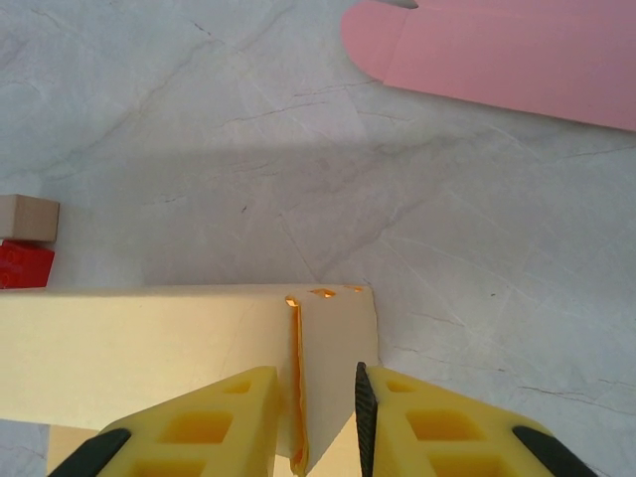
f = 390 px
**Question:** Which vertical edge of the picture, right or left, is furthest from the red block @ (25, 263)?
**Answer:** right

**Question:** Which half of the photo, left or right, would you crop off to keep the small wooden cube @ (27, 218)?
**Answer:** right

